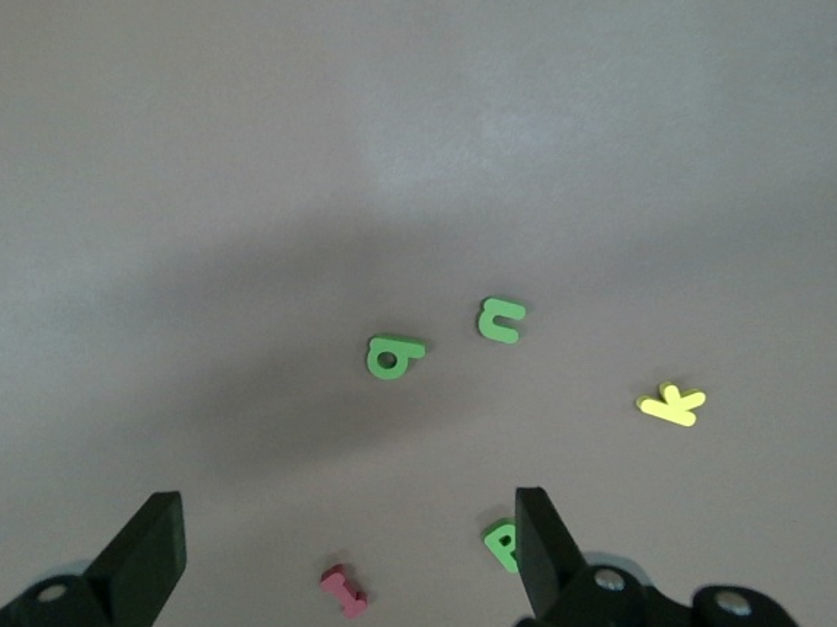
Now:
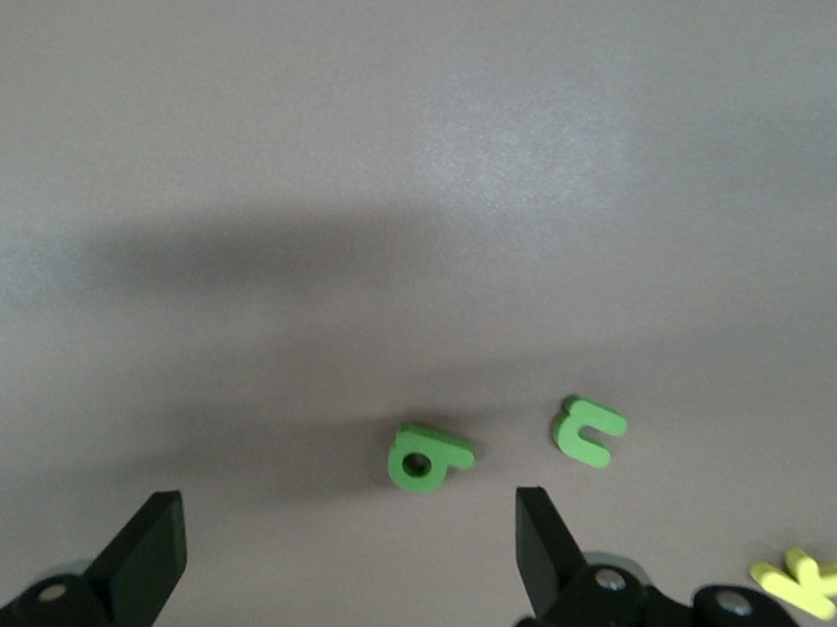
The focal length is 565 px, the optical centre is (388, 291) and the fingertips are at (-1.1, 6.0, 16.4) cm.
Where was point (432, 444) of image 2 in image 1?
[395, 344]
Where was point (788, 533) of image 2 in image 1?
[659, 372]
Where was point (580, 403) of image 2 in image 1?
[489, 300]
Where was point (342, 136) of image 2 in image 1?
[300, 147]
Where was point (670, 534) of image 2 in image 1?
[572, 385]
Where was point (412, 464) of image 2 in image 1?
[384, 360]
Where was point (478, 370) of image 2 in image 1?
[419, 289]
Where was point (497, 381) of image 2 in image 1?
[433, 295]
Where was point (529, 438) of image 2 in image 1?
[461, 331]
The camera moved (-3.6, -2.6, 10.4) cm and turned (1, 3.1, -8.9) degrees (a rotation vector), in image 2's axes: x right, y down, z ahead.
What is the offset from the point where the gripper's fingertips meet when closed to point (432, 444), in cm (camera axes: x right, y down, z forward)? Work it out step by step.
In image 1: (395, 344)
Lens distortion: small
With the camera's turn undone = (395, 344) rotated by (-1, -3.1, 8.9) degrees = (355, 352)
Disparity in y = 352 - 444 = -92 px
Pixels from centre = 352 - 291 = 61 px
Depth = (focal length * move down - pixels from centre * move ahead) / disparity = (565 * (-2.6) - 61 * 10.4) / (-92) = (-1469 - 634.4) / (-92) = -2103.4 / (-92) = 22.9 cm
Right of the camera = (x - centre x) * depth / focal length = (432 - 388) * 22.9 / 565 = 1.8 cm
Down from the camera = (y - centre y) * depth / focal length = (444 - 291) * 22.9 / 565 = 6.2 cm
Offset = (right, down, depth) - fingertips = (1.8, 6.2, 22.9) - (-1.1, 6.0, 16.4) = (2.9, 0.2, 6.5) cm
If I closed now, would that point be between the fingertips? no
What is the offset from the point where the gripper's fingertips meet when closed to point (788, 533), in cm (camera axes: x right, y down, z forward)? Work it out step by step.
In image 1: (659, 372)
Lens distortion: small
With the camera's turn undone = (659, 372) rotated by (-1, -3.1, 8.9) degrees = (607, 418)
Disparity in x = 607 - 788 = -181 px
Pixels from centre = 607 - 388 = 219 px
Depth = (focal length * move right - pixels from centre * move ahead) / disparity = (565 * (-3.6) - 219 * 10.4) / (-181) = (-2034 - 2277.6) / (-181) = -4311.6 / (-181) = 23.8 cm
Right of the camera: about 17.0 cm
Down from the camera: about 10.3 cm
Offset = (right, down, depth) - fingertips = (17.0, 10.3, 23.8) - (-1.1, 6.0, 16.4) = (18.1, 4.3, 7.4) cm
If I closed now, would that point be between the fingertips? no
